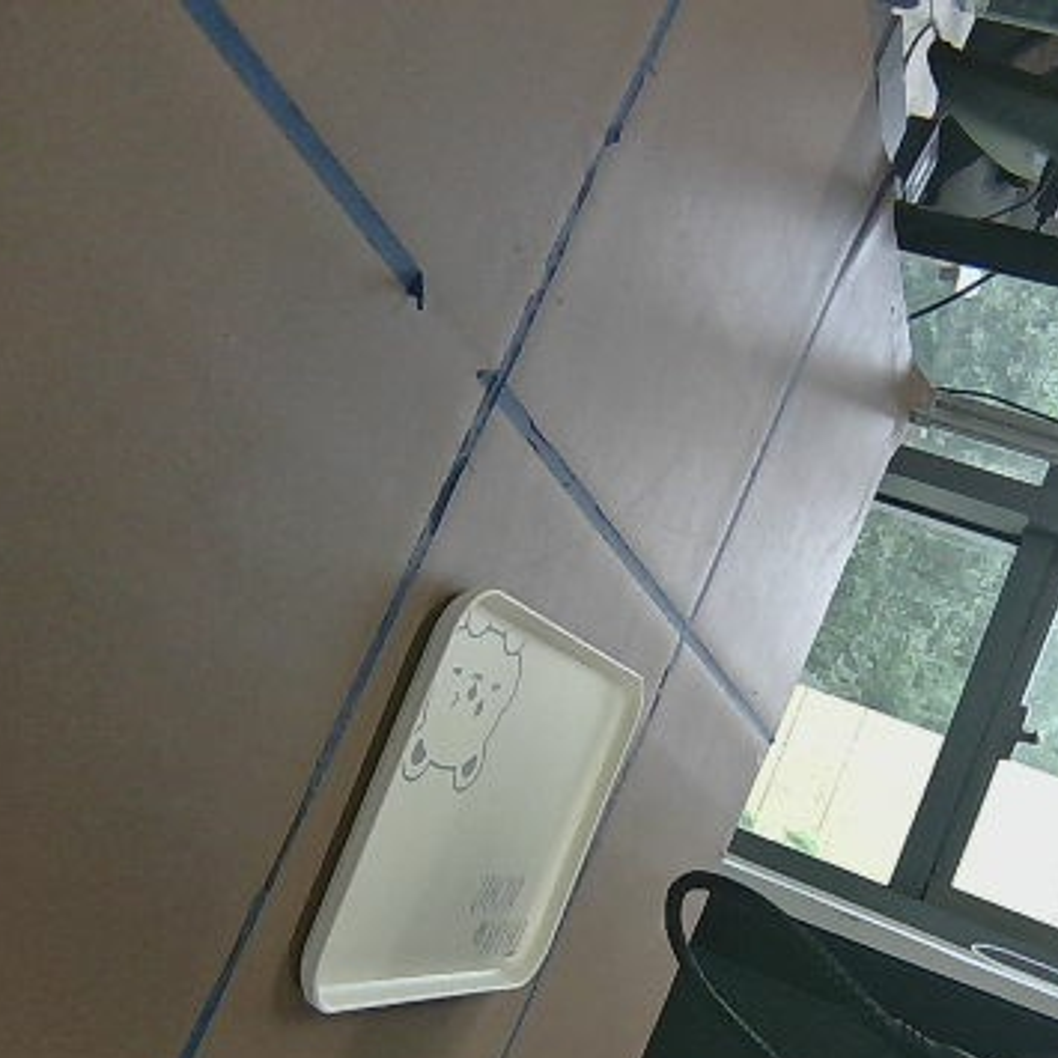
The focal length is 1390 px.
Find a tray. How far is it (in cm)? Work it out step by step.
Position in the image: (514, 728)
Endpoints: (403, 1002), (555, 626)
Apparent size = √((555 - 403)² + (1002 - 626)²) = 406 px
Real size ≈ 22.5 cm
Depth = focal length · real size / apparent size = 1390 · 22.5 / 406 = 77.0 cm
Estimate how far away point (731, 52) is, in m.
0.745
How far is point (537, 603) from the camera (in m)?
0.759
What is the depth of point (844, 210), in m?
1.021
